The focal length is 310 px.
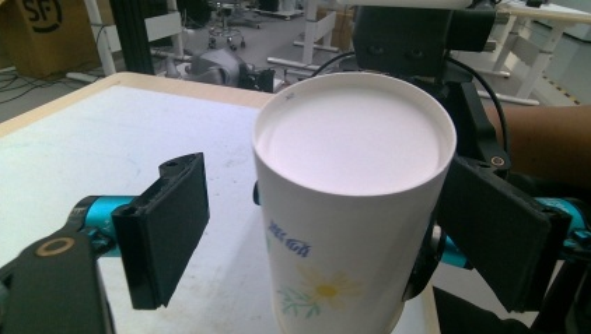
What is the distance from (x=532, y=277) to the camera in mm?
65

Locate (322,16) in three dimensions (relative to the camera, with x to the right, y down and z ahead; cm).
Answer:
(25.8, -143.2, 286.9)

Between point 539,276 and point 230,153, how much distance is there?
35.7 centimetres

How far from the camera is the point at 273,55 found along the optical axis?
2948 millimetres

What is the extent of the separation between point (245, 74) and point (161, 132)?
1.638m

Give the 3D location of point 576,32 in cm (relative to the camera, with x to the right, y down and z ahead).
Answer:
(299.2, -143.3, 322.8)

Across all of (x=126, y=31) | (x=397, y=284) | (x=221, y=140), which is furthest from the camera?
(x=126, y=31)

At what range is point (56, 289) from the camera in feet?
0.167

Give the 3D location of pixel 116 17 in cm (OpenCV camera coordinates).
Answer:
(-68.3, -57.3, 115.4)

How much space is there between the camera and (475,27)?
12.9 centimetres

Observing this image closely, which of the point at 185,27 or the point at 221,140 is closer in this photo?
the point at 221,140

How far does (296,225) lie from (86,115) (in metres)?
0.491

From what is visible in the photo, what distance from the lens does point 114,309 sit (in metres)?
0.216

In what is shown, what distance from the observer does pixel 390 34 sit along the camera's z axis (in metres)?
0.136

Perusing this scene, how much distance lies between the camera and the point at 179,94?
0.552 meters

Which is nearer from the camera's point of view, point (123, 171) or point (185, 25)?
point (123, 171)

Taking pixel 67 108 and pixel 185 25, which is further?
pixel 185 25

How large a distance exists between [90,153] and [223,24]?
3.385m

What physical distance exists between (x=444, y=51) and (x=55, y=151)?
16.75 inches

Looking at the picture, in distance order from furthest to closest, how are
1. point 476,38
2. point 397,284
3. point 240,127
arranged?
1. point 240,127
2. point 476,38
3. point 397,284

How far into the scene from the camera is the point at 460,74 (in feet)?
0.513

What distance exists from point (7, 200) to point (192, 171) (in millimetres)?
320

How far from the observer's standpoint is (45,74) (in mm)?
2039
